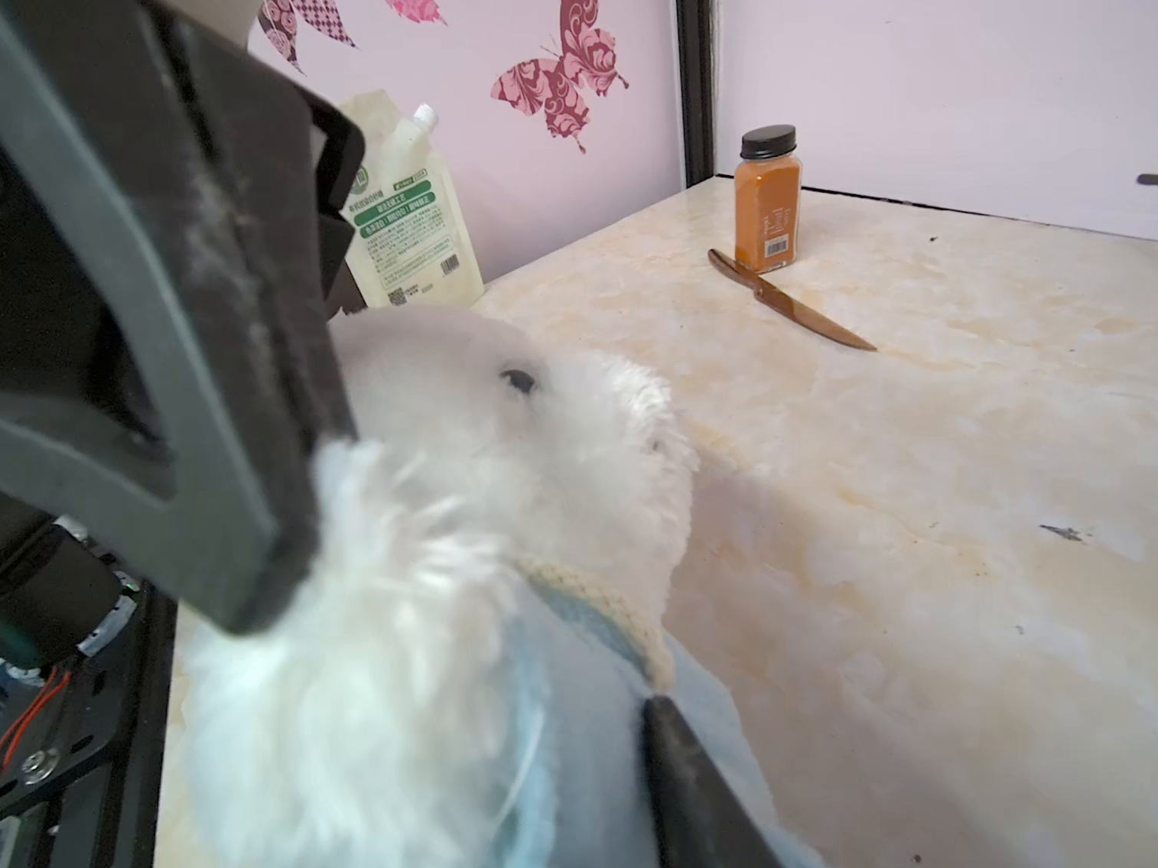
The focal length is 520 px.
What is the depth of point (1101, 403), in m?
0.282
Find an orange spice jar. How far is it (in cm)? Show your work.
Location: (770, 170)
Edges: (736, 198), (798, 198)
Size in the image = 798 - 736 = 62 px
Actual size: about 5.0 cm
Distance = focal length * actual size / size in the image = 520 * 5.0 / 62 = 41.9 cm
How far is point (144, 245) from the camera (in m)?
0.053
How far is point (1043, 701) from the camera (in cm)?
19.0
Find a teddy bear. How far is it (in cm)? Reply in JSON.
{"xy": [403, 769], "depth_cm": 5.2}
